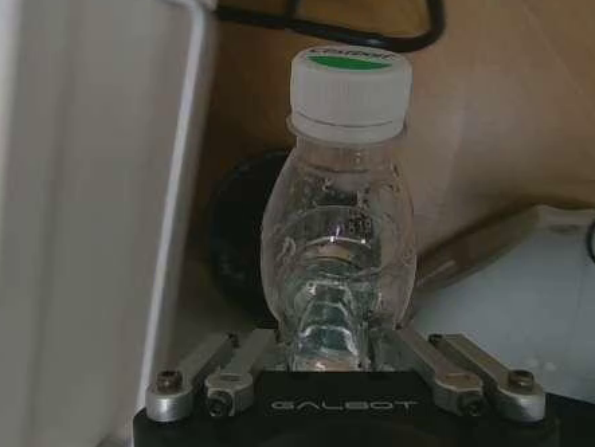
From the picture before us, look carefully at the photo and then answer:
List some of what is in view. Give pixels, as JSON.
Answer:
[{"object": "small clear bottle", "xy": [341, 227]}, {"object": "slim drawer handle", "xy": [176, 216]}]

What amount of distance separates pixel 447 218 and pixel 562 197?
192 millimetres

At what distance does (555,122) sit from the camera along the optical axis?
2.859 feet

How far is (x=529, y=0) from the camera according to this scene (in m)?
0.846

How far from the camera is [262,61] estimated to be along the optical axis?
960 millimetres

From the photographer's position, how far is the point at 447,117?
0.899 metres

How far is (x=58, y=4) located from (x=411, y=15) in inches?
33.57

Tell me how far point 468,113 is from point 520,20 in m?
0.171

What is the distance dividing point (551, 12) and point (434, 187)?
34.1 centimetres

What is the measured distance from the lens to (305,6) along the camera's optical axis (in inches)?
37.04

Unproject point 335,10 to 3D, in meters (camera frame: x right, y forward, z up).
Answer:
(0.068, 0.933, 0.386)

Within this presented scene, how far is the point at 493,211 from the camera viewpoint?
91.7 cm

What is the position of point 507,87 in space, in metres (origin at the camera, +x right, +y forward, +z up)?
(0.353, 0.873, 0.229)

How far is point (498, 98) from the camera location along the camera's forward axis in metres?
0.879

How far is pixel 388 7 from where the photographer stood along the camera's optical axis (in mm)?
914
